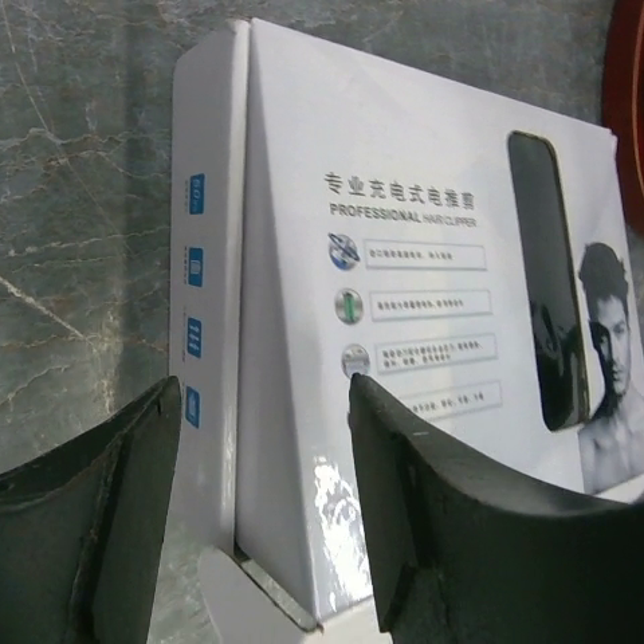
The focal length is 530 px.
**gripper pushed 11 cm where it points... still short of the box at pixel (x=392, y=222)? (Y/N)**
N

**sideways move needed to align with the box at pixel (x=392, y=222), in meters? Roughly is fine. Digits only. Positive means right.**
+0.05

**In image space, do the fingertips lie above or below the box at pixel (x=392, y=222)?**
below

